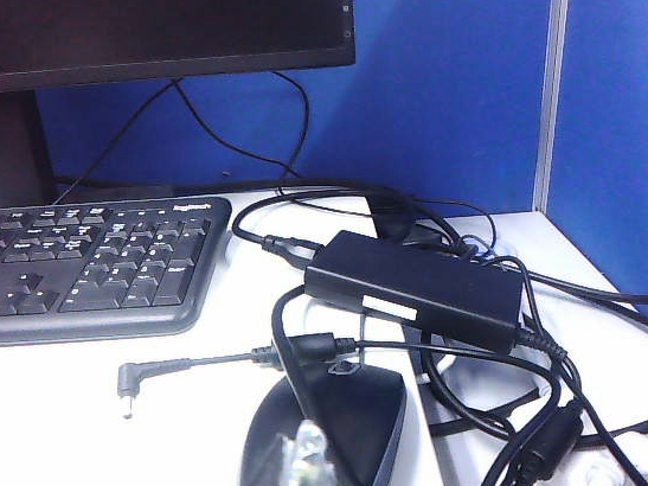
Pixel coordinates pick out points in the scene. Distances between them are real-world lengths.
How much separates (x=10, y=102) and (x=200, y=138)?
0.17 m

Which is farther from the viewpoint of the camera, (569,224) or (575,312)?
(569,224)

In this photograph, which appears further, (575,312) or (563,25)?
(563,25)

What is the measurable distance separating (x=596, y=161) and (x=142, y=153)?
436 millimetres

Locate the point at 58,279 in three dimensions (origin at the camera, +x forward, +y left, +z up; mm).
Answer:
(367, 176, -24)

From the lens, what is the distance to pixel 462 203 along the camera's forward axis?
0.59 metres

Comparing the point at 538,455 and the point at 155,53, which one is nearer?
the point at 538,455

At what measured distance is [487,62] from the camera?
524 millimetres

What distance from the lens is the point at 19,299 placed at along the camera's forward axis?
0.35m

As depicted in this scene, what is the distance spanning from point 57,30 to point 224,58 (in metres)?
0.11

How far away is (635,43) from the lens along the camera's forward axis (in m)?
0.39

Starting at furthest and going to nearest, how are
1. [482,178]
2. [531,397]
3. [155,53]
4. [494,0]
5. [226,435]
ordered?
1. [482,178]
2. [494,0]
3. [155,53]
4. [531,397]
5. [226,435]

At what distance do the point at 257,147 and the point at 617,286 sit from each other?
361 millimetres

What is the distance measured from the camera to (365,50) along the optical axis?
51.7 centimetres

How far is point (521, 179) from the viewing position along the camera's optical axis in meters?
0.58

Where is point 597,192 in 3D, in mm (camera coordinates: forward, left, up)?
(464, -239, 44)

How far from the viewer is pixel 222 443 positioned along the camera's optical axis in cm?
25.6

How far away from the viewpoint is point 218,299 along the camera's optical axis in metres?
0.37

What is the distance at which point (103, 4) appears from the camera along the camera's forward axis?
0.37 m

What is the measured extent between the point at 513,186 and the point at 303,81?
0.25 meters

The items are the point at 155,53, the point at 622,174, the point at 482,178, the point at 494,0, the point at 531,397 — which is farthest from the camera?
the point at 482,178

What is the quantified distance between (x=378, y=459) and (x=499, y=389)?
0.570ft

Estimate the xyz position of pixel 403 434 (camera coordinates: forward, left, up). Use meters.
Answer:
(0.246, -0.036, -0.087)
